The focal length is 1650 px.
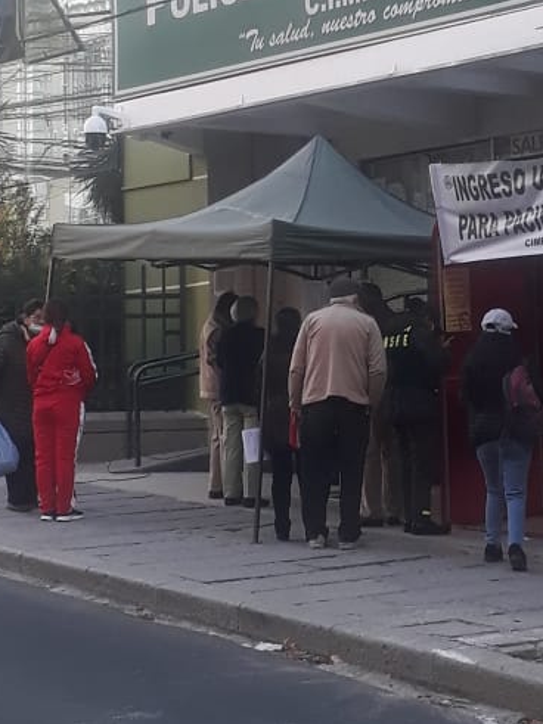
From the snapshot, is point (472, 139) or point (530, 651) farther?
point (472, 139)

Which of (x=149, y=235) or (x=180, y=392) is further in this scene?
(x=180, y=392)

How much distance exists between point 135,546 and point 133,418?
5611 millimetres

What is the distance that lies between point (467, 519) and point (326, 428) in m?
1.68

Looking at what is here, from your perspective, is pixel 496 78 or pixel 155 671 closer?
pixel 155 671

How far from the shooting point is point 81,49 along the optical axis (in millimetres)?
19157

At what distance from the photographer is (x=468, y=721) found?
731cm

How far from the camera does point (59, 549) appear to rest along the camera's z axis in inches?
450

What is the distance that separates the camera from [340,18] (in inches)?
551

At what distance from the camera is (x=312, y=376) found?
11.1m

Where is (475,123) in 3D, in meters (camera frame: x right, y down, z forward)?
(1.89, -2.20, 15.08)

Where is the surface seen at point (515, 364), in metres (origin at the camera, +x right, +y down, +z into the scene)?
(1.50, 0.02, 10.14)

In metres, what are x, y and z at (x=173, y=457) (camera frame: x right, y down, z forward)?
(-1.01, 0.98, 17.26)

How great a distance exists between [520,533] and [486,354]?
3.67ft

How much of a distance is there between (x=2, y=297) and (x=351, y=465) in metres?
7.69

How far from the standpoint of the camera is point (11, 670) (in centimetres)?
808

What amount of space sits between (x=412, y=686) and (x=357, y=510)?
11.6 feet

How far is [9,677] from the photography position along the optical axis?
7901 mm

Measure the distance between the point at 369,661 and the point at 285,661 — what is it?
47 cm

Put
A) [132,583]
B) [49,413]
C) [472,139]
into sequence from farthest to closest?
[472,139] → [49,413] → [132,583]

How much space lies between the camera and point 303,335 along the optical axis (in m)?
11.3

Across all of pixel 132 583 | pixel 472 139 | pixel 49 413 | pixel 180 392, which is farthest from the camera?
pixel 180 392

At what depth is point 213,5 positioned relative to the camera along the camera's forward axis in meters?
15.2
